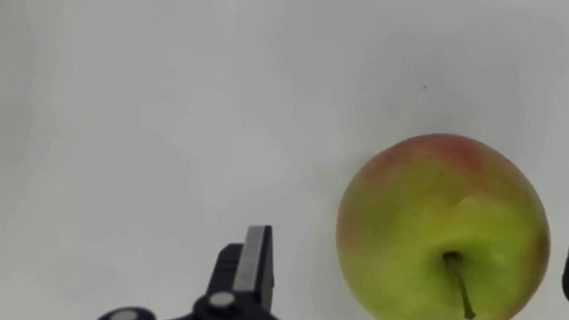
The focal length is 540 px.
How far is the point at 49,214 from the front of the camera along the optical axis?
0.223m

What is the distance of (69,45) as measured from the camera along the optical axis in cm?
20.8

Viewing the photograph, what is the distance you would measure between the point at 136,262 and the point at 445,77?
14.7 centimetres

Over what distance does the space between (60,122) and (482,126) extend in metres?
0.166

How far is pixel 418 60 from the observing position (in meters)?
0.209

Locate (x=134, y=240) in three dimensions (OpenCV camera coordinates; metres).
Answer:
(-0.062, 0.033, 0.226)

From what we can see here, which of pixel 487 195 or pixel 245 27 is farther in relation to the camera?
pixel 245 27

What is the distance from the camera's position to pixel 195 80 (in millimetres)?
211

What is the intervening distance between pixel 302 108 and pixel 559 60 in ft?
0.335

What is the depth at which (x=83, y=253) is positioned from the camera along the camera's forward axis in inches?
8.93

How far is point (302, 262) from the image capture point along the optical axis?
22.8 centimetres

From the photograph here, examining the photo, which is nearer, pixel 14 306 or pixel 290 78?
pixel 290 78

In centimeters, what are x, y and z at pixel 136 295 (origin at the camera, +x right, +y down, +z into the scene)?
(-6.3, 5.8, 23.1)

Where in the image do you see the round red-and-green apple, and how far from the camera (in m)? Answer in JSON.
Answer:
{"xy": [411, 211], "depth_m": 0.153}

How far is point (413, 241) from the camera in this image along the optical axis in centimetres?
15.2

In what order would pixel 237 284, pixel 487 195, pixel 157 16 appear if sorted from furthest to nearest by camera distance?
1. pixel 157 16
2. pixel 487 195
3. pixel 237 284

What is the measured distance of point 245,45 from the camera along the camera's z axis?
0.208m

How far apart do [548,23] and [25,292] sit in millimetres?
238
